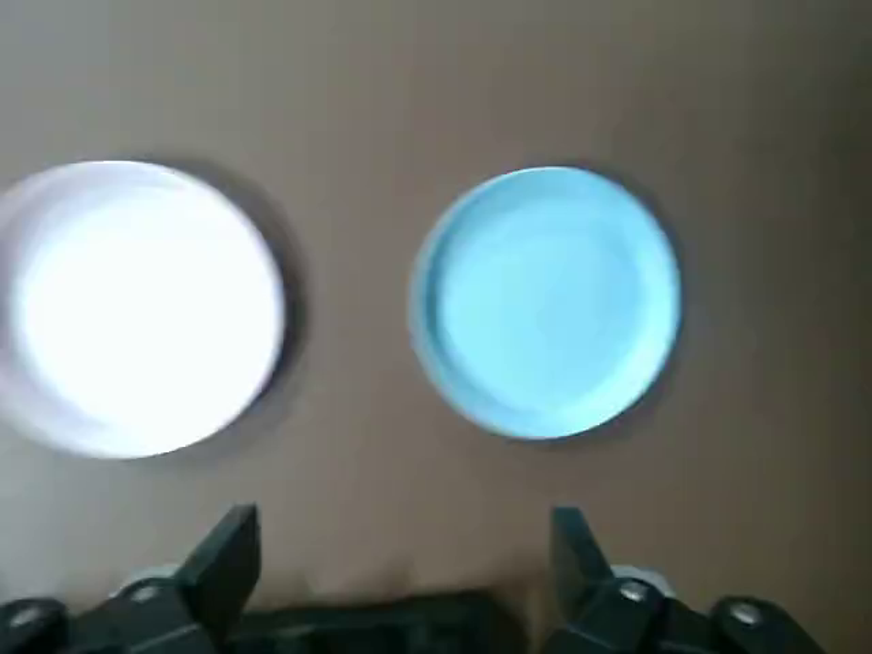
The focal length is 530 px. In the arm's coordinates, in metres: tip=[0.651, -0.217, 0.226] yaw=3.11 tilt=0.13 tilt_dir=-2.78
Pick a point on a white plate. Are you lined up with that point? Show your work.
White plate: pixel (143, 296)
Spot straight below the gripper: (388, 387)
Error right in the image ≈ -0.160 m
Error up in the image ≈ 0.065 m
Image right, in the arm's axes = (cos(yaw), sin(yaw)) = (cos(3.11), sin(3.11)) = (-1.000, 0.032)
Image up, in the arm's axes = (-sin(yaw), cos(yaw)) = (-0.032, -1.000)
Move = error right · image right + error up · image up = -0.160 · (-1.000, 0.032) + 0.065 · (-0.032, -1.000) = (0.158, -0.070) m
New position = tip + move = (0.651, -0.217) + (0.158, -0.070) = (0.809, -0.287) m
Distance to move = √(0.158² + (-0.070)²) = 0.173 m
Lined up (within 0.02 m)? 0.173 ≥ 0.02, so no
